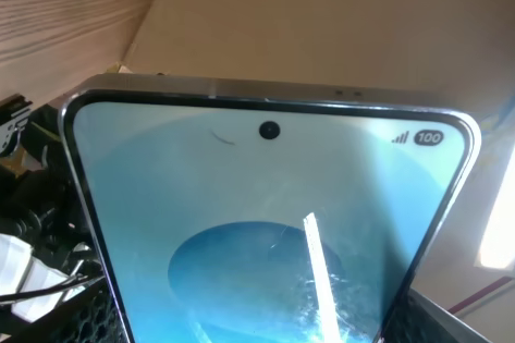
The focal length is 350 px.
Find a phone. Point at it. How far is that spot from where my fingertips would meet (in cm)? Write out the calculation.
Where the fingertips would meet: pixel (252, 295), depth: about 9.5 cm
Phone: pixel (268, 190), depth: about 6.6 cm
Forward = object depth - fingertip depth = 6.6 - 9.5 = -2.9 cm
Right of the fingertips: about 0.3 cm
Down from the fingertips: about -3.0 cm
Straight-line distance = sqrt(forward^2 + right^2 + down^2) = sqrt((-2.9)^2 + 0.3^2 + (-3.0)^2) = 4.2 cm
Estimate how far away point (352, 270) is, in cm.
7.6
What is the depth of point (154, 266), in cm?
7.7
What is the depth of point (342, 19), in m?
0.748
